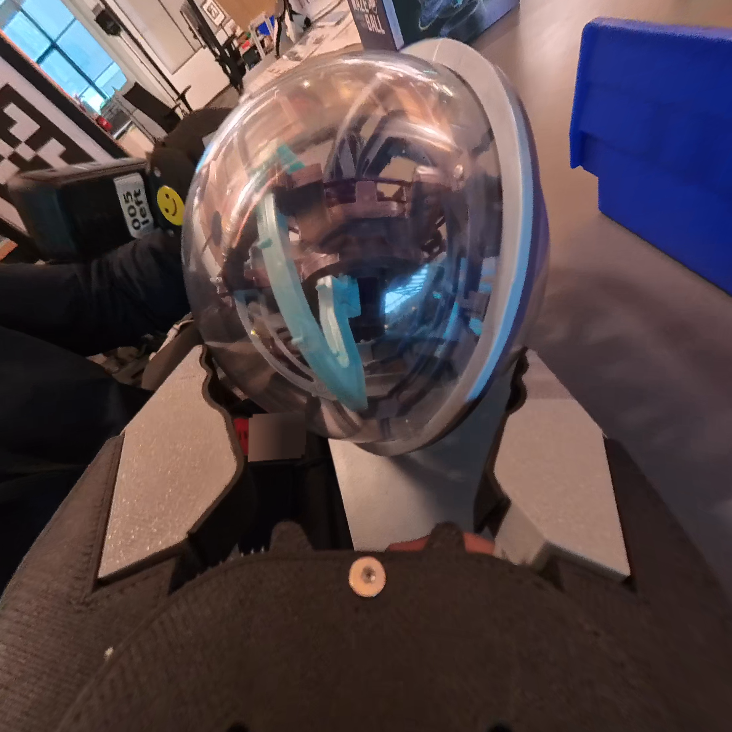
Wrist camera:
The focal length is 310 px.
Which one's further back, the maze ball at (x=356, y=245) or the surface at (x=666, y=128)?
The surface at (x=666, y=128) sits farther back.
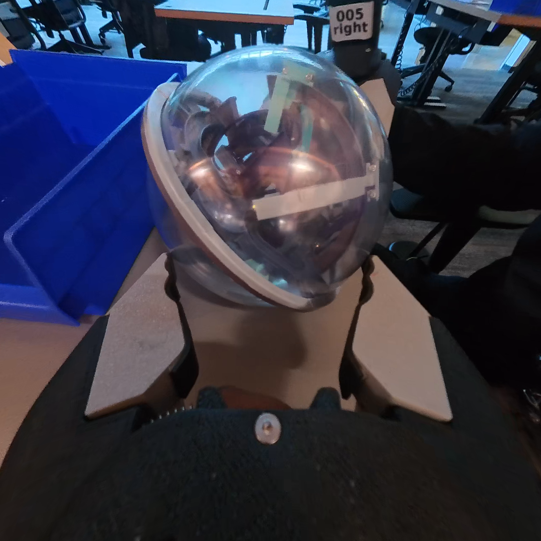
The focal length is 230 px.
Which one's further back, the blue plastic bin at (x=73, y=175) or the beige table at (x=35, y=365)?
The beige table sits farther back.
